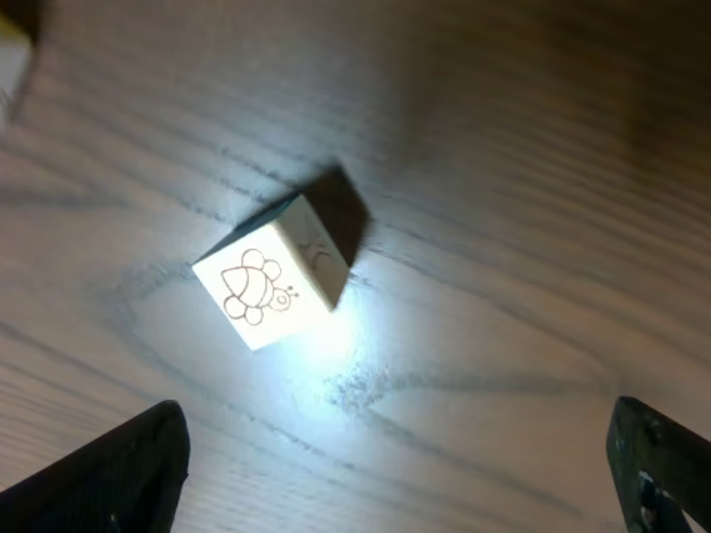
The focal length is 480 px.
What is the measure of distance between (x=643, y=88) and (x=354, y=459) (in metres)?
0.161

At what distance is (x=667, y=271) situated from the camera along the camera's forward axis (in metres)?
0.143

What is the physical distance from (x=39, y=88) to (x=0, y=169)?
33mm

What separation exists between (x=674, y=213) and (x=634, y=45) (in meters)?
0.050

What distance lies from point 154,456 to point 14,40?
13.0cm

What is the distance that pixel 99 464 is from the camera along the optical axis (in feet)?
0.235

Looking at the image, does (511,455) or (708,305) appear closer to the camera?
(708,305)

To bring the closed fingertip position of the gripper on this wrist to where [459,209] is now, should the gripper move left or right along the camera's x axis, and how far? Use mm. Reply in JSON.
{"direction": "right", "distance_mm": 26}

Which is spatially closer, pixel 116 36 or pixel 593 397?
pixel 116 36

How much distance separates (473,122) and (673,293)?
0.276 feet

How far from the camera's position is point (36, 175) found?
0.164 metres

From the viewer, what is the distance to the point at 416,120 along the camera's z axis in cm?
13.8

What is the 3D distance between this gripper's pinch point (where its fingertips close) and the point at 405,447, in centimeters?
9.7

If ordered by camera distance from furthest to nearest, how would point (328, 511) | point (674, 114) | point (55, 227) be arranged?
point (328, 511) → point (55, 227) → point (674, 114)

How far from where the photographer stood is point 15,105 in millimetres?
156

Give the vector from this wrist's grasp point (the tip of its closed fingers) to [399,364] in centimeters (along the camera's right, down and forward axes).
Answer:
(0.9, 0.0, 7.5)

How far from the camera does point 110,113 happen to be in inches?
5.99

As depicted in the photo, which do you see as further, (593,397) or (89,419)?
(89,419)

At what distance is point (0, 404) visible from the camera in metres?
0.208

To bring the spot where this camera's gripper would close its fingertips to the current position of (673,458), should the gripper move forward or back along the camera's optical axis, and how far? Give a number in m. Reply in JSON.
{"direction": "back", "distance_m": 0.024}

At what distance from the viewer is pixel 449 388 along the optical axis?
171mm

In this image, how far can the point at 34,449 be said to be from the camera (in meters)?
0.215

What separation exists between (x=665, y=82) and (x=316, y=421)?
16.0cm

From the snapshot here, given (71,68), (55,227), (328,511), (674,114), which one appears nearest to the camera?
(674,114)

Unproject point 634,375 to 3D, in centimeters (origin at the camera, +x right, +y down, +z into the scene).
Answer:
(9.6, 3.7, 15.8)

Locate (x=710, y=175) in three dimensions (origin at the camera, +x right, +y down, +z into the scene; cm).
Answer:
(10.2, -2.6, 13.0)

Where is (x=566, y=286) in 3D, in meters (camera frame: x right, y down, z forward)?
(0.068, 0.006, 0.150)
